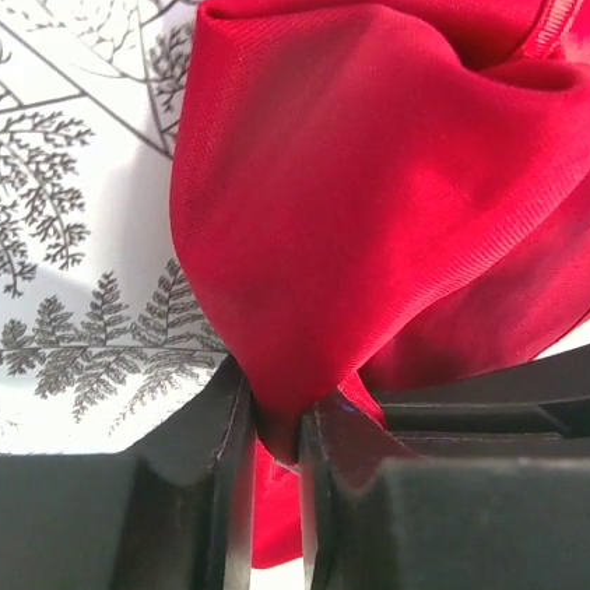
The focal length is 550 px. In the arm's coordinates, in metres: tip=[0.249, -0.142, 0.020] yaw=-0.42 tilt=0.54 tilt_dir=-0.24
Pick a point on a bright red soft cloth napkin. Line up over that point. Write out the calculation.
Bright red soft cloth napkin: at (411, 181)
Going straight down, the gripper lands at: (265, 345)
Offset right in the image ≈ 0.023 m
Offset up in the image ≈ 0.057 m
Image right, in the arm's axes = (cos(yaw), sin(yaw)) = (cos(-0.42), sin(-0.42)) = (0.913, -0.408)
Image up, in the arm's axes = (-sin(yaw), cos(yaw)) = (0.408, 0.913)
Move = offset right × image right + offset up × image up = 0.023 × (0.913, -0.408) + 0.057 × (0.408, 0.913) = (0.044, 0.043) m
New position = tip + move = (0.249, -0.142) + (0.044, 0.043) = (0.293, -0.099) m
Length of the move = √(0.044² + 0.043²) = 0.062 m
Lined up to begin with (within 0.02 m)? 0.062 ≥ 0.02, so no
